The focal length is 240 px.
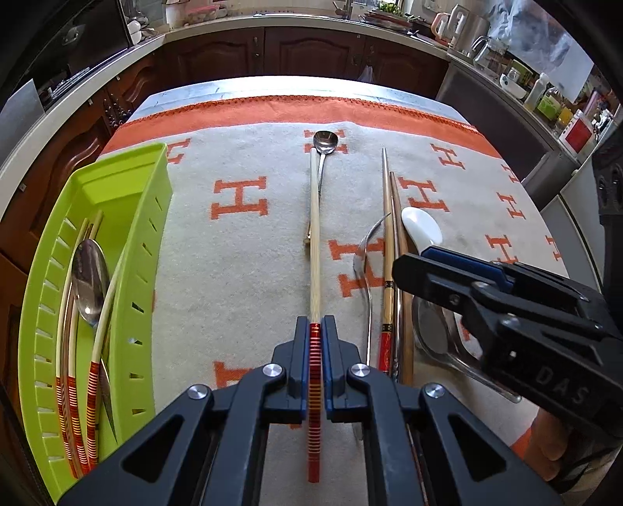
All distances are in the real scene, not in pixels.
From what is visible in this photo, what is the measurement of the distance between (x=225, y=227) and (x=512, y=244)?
303 millimetres

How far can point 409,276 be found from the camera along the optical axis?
0.113 meters

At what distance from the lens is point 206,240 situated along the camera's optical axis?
16.4 centimetres

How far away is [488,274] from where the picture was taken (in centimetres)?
10.2

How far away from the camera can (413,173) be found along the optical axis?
0.229 metres

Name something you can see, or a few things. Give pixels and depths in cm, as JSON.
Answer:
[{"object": "green tray", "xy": [144, 218], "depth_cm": 12.5}, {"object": "small steel spoon", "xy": [325, 142], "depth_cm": 22.5}, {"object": "pale chopstick", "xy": [314, 234], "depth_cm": 16.0}]

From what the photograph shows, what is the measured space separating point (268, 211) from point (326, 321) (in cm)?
10.5

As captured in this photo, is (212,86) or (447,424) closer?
(447,424)

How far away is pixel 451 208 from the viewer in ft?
0.695

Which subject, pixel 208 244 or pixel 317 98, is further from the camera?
pixel 317 98

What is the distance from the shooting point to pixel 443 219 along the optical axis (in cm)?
20.2

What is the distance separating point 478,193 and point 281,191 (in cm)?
24.0

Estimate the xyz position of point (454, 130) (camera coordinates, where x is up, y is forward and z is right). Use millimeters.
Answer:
(238, 319, 258)

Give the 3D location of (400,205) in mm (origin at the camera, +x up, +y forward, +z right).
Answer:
(52, 199, 81)

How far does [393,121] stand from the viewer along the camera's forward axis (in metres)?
0.285

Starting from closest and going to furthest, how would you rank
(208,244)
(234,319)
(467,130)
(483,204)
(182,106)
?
1. (234,319)
2. (208,244)
3. (483,204)
4. (182,106)
5. (467,130)

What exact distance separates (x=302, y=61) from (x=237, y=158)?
29.86 inches

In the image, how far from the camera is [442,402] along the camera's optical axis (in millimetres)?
58
